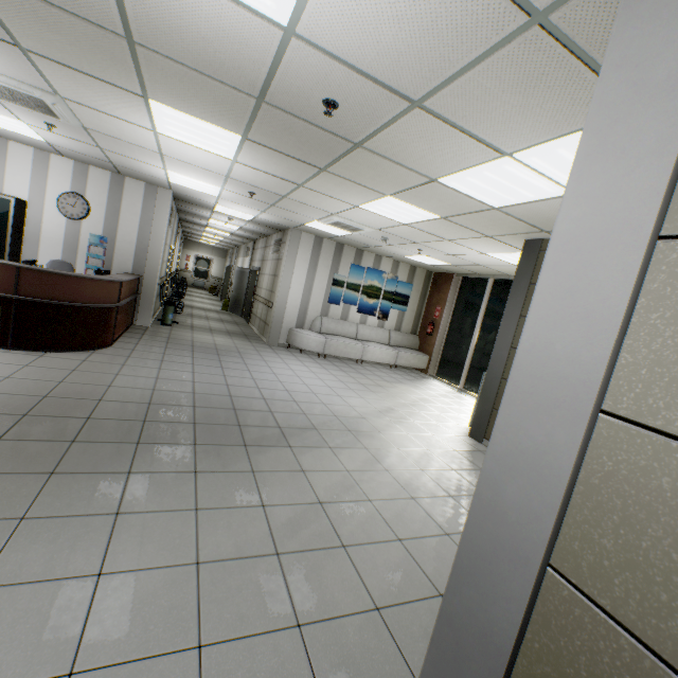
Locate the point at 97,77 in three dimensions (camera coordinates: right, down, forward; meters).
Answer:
(-2.37, -2.56, 3.33)

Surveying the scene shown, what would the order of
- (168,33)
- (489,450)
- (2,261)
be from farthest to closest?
(2,261)
(168,33)
(489,450)

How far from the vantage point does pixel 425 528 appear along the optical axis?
115 inches

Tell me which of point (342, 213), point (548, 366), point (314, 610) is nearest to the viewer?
point (548, 366)

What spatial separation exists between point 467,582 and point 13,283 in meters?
6.16

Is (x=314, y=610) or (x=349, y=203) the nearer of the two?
(x=314, y=610)

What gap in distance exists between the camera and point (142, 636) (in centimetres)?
160

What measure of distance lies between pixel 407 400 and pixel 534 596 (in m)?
6.05

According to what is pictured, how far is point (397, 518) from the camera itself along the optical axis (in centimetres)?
297

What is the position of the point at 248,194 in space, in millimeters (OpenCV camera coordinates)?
(-1758, -2806, 6578)

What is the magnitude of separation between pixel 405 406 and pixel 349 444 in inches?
103

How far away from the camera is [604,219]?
1025 millimetres

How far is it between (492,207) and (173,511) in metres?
4.67

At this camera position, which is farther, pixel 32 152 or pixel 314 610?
pixel 32 152

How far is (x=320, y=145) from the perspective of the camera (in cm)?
365

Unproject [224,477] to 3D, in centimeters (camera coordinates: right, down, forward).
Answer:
(-101, 121, 298)

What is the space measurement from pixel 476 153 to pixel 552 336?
261 cm

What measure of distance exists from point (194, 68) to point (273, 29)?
1.02 meters

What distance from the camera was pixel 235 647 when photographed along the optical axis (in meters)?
1.64

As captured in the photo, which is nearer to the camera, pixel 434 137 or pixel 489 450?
pixel 489 450

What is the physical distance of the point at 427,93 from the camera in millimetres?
2420

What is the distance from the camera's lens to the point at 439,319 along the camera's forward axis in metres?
10.8

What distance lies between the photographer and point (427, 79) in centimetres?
226
